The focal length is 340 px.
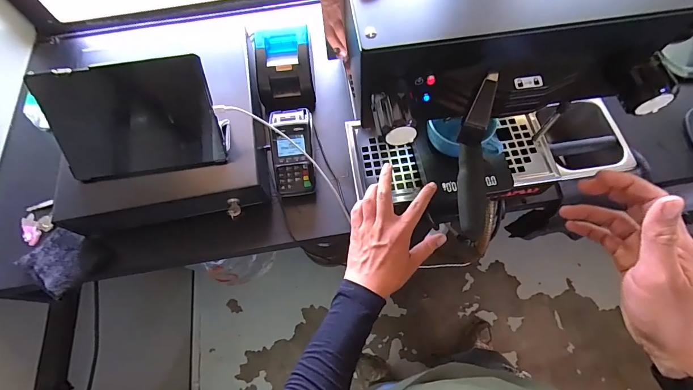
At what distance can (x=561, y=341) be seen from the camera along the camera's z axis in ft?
4.492

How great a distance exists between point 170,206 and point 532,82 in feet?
2.062

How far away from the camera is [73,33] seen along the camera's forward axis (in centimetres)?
86.5

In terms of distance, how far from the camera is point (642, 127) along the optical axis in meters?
0.633

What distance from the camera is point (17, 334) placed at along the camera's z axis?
0.721 meters

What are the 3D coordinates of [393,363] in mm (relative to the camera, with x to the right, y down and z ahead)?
(189, 675, 1348)

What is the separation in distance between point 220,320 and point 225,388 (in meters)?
0.263

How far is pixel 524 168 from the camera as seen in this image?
54.5 cm

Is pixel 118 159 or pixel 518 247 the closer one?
pixel 118 159

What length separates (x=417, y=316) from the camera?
1427mm

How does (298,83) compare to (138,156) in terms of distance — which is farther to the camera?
(138,156)

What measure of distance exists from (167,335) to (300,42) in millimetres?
1151

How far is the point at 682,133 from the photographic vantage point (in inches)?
25.74

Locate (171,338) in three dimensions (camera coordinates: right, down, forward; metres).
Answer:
(-0.658, 0.538, 1.267)

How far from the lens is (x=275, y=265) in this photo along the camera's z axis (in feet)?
4.937

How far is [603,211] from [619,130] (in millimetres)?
435

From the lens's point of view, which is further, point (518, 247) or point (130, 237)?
point (518, 247)

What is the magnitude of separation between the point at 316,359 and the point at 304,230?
27.5 cm

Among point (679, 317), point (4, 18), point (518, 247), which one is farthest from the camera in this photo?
point (518, 247)

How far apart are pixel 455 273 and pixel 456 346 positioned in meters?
0.291

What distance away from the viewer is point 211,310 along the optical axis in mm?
1458

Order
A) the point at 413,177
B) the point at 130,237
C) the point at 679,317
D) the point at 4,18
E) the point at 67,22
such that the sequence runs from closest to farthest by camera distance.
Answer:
1. the point at 679,317
2. the point at 413,177
3. the point at 130,237
4. the point at 4,18
5. the point at 67,22

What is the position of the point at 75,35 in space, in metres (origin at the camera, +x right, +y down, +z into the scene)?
(-0.687, -0.403, 0.853)
